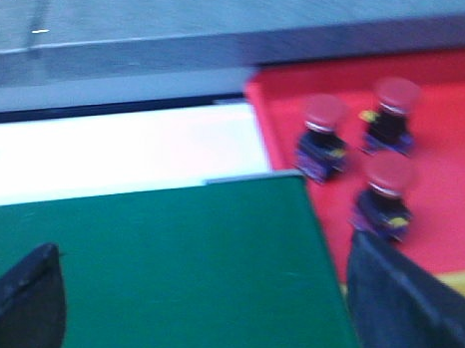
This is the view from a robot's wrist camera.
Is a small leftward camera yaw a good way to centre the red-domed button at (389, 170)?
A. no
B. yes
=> A.
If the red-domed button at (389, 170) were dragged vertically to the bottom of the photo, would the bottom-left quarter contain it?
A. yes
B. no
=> B.
